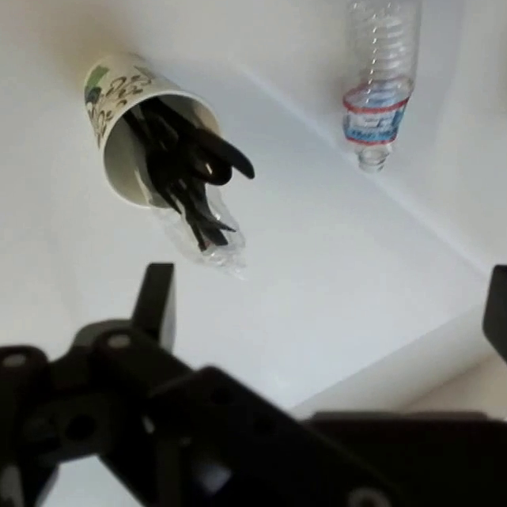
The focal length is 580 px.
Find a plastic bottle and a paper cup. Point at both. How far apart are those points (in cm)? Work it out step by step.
Plastic bottle: pixel (385, 3), depth ≈ 51.4 cm
Paper cup: pixel (125, 82), depth ≈ 40.8 cm
Difference in the image plane ≈ 23.4 cm
Depth difference = 51.4 - 40.8 = 10.6 cm
Total distance = √(difference in the image plane² + depth difference²) = √(23.4² + 10.6²) = 25.7 cm
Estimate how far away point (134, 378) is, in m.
0.104
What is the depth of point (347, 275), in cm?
74.1
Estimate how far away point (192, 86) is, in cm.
49.7
